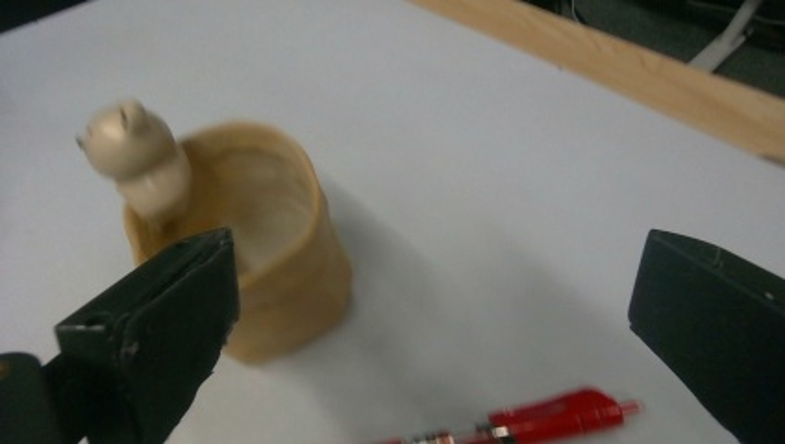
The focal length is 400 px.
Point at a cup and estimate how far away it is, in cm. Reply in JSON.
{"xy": [278, 278], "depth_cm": 12.7}
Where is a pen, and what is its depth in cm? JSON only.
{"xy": [545, 417], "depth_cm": 15.8}
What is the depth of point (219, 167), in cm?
17.1
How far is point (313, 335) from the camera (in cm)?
18.5
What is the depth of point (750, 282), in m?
0.065
